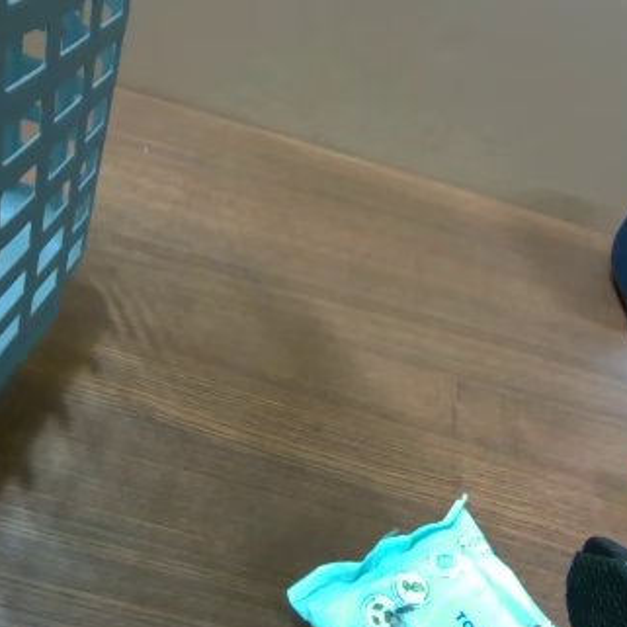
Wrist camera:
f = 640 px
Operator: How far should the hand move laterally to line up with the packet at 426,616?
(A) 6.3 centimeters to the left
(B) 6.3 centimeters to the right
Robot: (B)
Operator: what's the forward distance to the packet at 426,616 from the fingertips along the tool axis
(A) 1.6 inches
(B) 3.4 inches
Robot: (B)
